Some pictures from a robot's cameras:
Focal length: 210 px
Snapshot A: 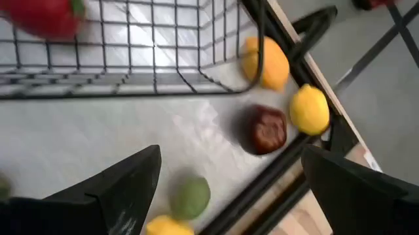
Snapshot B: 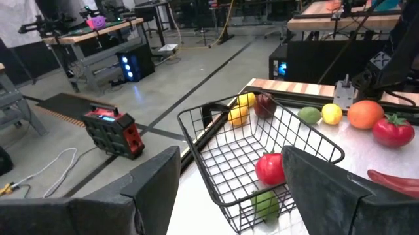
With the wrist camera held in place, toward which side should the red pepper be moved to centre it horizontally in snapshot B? left
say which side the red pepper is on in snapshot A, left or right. left
